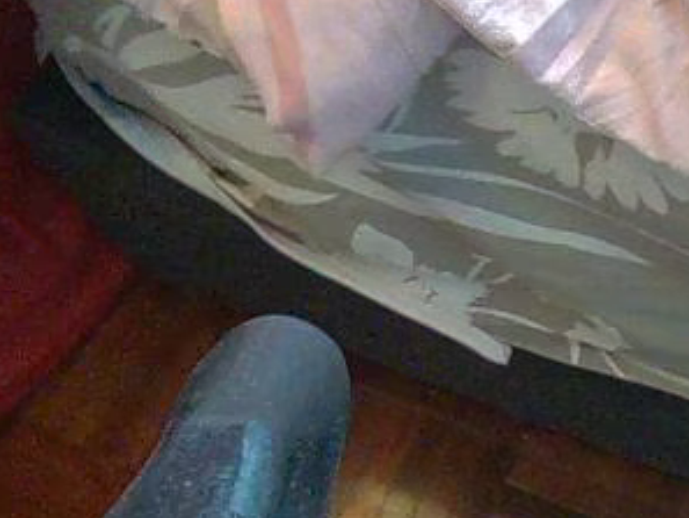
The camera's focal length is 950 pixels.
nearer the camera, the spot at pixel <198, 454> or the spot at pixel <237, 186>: The spot at pixel <198, 454>
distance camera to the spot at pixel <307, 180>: 46.4 cm
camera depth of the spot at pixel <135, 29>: 43.2 cm
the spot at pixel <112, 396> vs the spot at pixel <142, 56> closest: The spot at pixel <142, 56>
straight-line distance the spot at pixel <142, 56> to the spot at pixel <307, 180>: 9.2 cm
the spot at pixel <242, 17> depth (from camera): 33.3 cm
